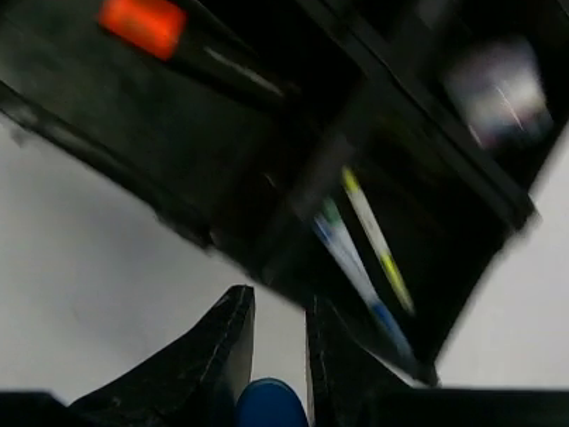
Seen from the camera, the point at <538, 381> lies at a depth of 48.0 cm.
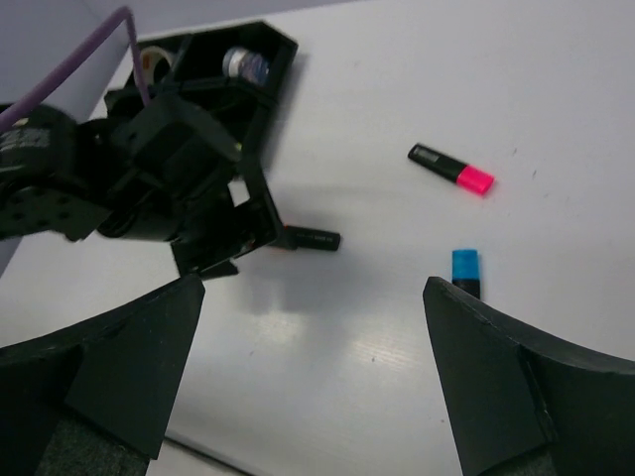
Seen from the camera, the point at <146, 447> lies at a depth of 10.6 cm.
